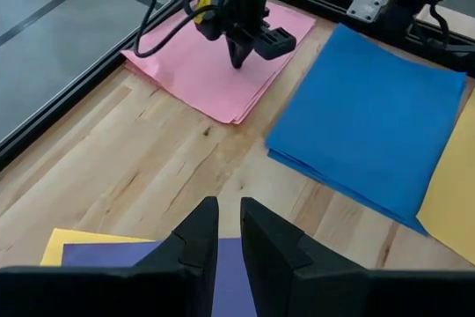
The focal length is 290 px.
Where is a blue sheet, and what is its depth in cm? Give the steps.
Position in the image: (359, 135)
Opposite edges: (302, 83), (441, 152)
Size in pixels = sqrt((441 - 302)**2 + (152 - 83)**2) = 155 px
True size ~ 23.3 cm
Depth = focal length * true size / size in pixels = 290 * 23.3 / 155 = 43.6 cm
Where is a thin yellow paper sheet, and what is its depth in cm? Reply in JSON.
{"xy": [449, 212], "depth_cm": 38.0}
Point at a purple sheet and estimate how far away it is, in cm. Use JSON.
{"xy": [95, 254], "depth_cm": 35.0}
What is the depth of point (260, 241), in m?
0.079
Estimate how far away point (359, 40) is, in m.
0.538
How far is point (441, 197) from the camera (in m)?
0.390
